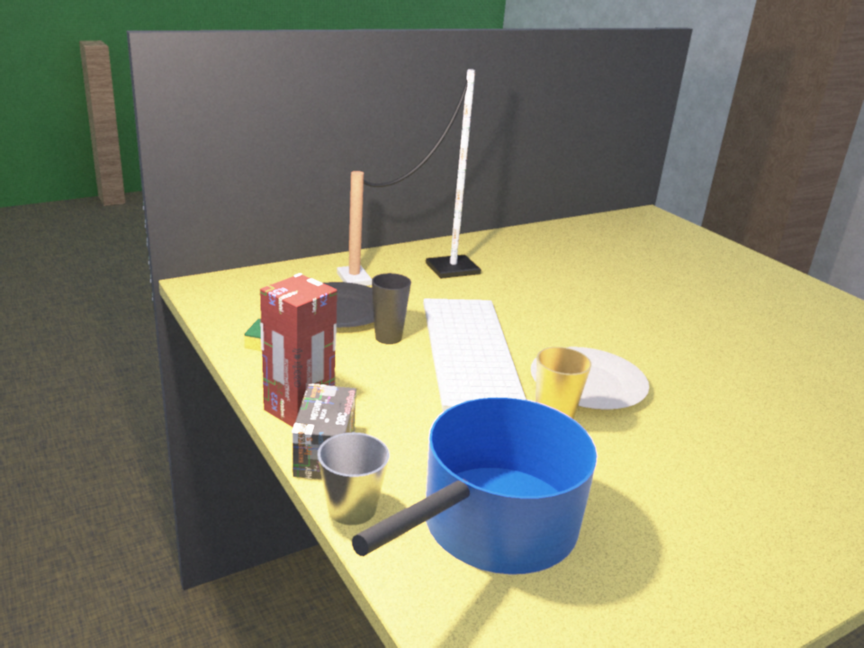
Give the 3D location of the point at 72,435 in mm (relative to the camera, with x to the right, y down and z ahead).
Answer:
(-1075, 332, 2394)

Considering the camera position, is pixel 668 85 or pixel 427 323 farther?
pixel 668 85

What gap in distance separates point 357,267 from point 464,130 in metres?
0.337

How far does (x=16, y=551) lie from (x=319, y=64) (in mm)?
1404

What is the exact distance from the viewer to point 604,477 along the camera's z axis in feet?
3.588

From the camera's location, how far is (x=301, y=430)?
1.016 m

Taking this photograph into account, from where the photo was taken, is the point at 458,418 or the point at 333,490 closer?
the point at 333,490

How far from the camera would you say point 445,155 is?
1743 mm

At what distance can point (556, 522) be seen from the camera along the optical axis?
0.898m

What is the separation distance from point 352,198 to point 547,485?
0.703 m

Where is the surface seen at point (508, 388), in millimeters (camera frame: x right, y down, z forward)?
(120, 100, 1247)

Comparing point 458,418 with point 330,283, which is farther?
point 330,283

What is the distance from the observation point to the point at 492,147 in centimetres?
179.8

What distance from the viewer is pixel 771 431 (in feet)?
4.017

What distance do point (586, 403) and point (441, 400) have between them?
0.223 meters

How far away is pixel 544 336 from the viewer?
1.445 meters

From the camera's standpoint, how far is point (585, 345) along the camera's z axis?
56.14 inches

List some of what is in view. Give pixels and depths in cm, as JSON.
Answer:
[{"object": "cup", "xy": [390, 306], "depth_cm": 133.3}, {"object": "pot", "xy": [502, 463], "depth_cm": 108.5}]
